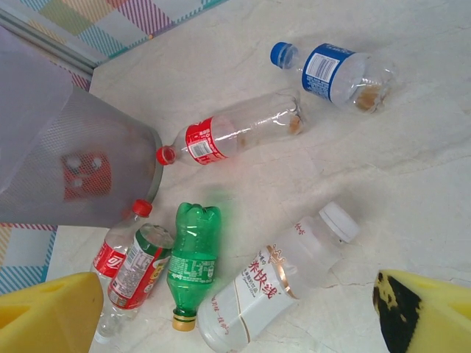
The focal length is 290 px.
Q: left or right: which way does the green bottle at 195,250 go to reach the blue-capped bottle at 354,80?
A: right
Q: On screen, relative to the blue-capped bottle at 354,80, is the green bottle at 195,250 up or down?
A: down
